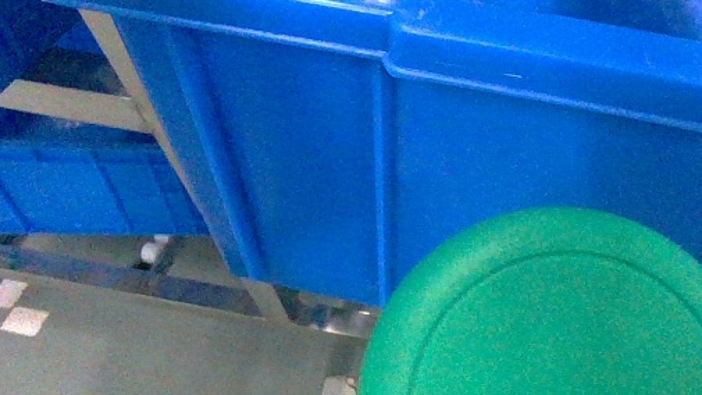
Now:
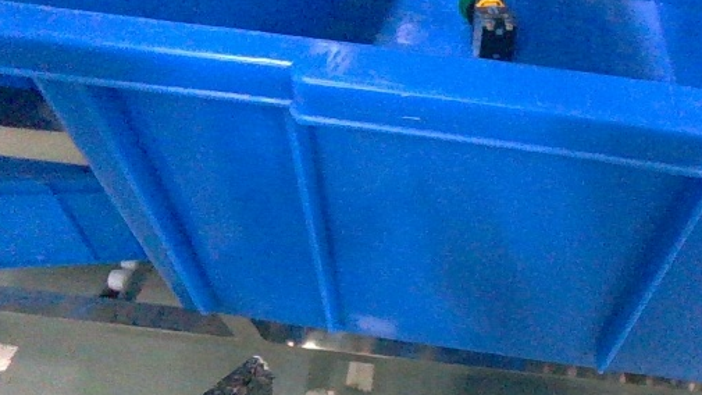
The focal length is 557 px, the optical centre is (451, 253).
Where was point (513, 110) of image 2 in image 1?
[623, 71]
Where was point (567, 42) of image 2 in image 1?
hidden
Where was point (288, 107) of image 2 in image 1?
[380, 59]
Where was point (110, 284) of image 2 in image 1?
[143, 256]
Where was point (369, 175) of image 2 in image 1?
[450, 140]
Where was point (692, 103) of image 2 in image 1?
out of view
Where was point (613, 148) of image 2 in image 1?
out of view
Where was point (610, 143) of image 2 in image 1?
out of view
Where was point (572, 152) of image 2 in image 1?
[679, 121]
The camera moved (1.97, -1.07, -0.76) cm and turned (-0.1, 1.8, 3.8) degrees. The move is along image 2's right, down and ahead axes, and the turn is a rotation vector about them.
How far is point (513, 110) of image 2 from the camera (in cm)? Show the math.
In image 1: (623, 71)
Lens distortion: small
Corrected for the turn = (623, 71) rotated by (0.1, -1.8, -3.8) degrees = (592, 61)
Disparity in x = 592 − 513 = 79 px
Pixels from centre = 592 − 451 = 141 px
Depth = (focal length × move right − pixels from centre × move ahead) / disparity = (557 × 1.97 − 141 × (-0.76)) / 79 = (1097.29 − (-107.16)) / 79 = 1204.45 / 79 = 15.2 cm
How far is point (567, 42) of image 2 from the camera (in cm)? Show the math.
In image 1: hidden, so can't triangulate
Depth ≈ 53.1 cm
